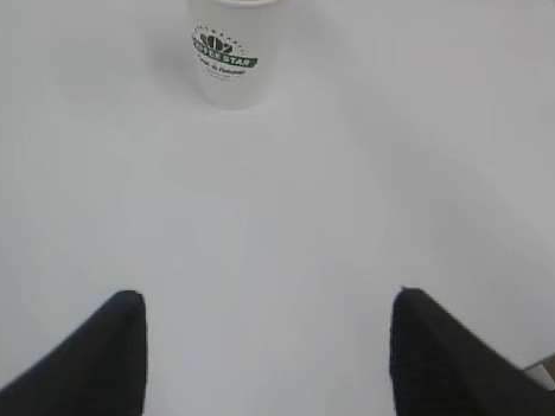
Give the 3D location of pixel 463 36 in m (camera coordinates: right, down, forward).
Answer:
(0.174, -0.161, 0.548)

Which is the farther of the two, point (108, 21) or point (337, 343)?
point (108, 21)

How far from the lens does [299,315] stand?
1.223ft

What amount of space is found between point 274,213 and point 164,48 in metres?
0.194

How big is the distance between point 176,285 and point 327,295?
98 mm

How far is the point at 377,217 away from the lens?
0.422 meters

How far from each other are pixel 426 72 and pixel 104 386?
474 mm

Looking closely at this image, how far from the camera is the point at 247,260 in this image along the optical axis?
1.285ft

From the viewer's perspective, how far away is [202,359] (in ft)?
1.152

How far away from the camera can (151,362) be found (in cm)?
34.6

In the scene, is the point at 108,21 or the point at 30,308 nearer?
the point at 30,308

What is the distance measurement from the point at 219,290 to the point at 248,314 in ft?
0.079

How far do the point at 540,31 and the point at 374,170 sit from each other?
0.829 ft

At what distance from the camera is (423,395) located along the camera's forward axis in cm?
10.0

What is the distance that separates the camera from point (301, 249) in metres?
0.401

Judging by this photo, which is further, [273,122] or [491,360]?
[273,122]

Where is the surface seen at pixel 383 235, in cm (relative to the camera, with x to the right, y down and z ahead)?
(7.4, 1.9, 41.4)

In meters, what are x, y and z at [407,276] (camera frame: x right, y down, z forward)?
(0.087, 0.046, 0.396)

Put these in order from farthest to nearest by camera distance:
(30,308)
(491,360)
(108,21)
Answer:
(108,21)
(30,308)
(491,360)

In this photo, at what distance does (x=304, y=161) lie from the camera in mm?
445

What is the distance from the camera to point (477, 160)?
462mm

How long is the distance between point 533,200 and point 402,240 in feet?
0.363

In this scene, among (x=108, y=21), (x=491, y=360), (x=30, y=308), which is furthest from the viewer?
(x=108, y=21)
